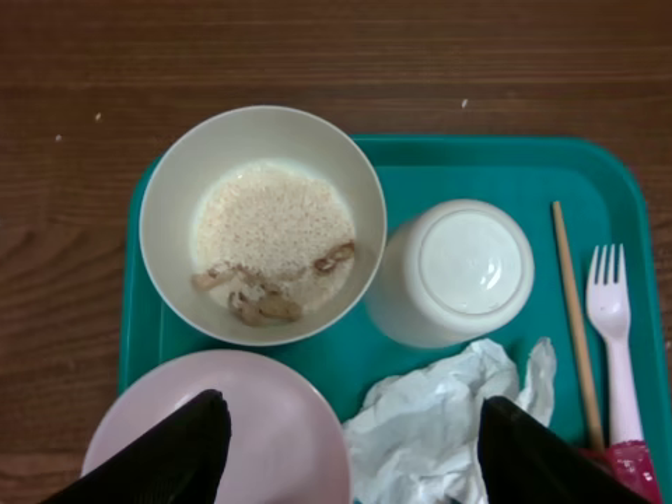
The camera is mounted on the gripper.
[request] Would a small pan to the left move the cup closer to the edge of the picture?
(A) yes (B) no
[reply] A
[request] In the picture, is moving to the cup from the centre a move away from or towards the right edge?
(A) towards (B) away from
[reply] A
